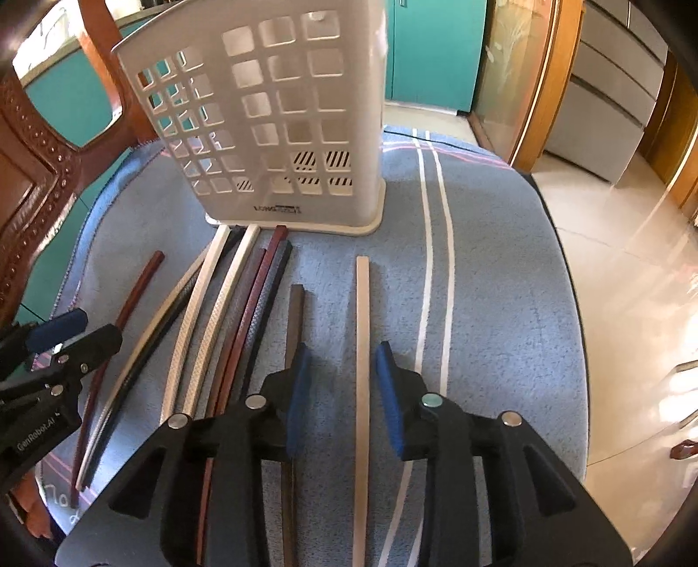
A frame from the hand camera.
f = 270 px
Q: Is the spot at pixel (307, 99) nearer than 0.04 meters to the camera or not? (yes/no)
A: no
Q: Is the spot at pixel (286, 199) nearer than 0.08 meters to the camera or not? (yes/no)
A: no
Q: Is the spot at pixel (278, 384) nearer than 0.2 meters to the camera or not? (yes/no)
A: yes
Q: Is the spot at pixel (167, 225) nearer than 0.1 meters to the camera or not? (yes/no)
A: no
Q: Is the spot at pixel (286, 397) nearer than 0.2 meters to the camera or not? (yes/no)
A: yes
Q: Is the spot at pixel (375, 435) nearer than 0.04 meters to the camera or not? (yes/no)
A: no
